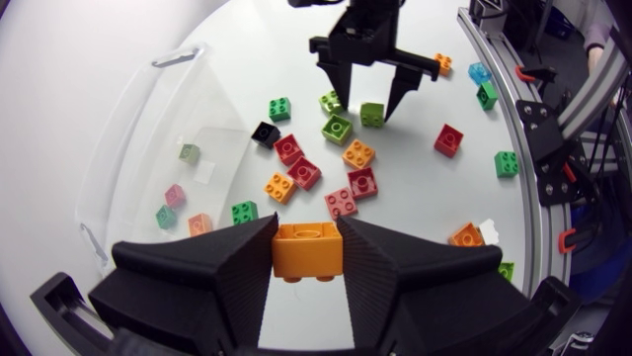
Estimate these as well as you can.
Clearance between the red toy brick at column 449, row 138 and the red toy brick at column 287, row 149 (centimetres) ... 17.9cm
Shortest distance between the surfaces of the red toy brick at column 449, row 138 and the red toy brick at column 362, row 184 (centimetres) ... 9.2cm
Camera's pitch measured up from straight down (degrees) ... 24 deg
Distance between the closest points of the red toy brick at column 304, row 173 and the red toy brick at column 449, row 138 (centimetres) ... 15.5cm
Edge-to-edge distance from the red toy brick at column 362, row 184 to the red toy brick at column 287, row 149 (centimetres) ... 7.1cm
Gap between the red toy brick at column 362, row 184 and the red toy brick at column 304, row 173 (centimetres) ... 3.7cm
